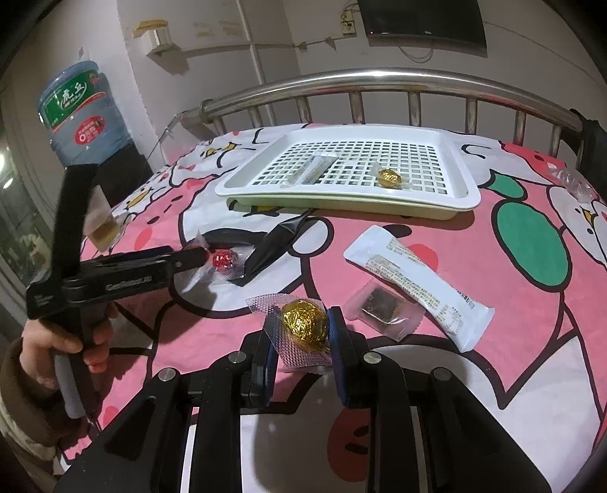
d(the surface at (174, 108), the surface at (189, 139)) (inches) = 5.1
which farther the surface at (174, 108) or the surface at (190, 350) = surface at (174, 108)
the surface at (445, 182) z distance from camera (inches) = 9.4
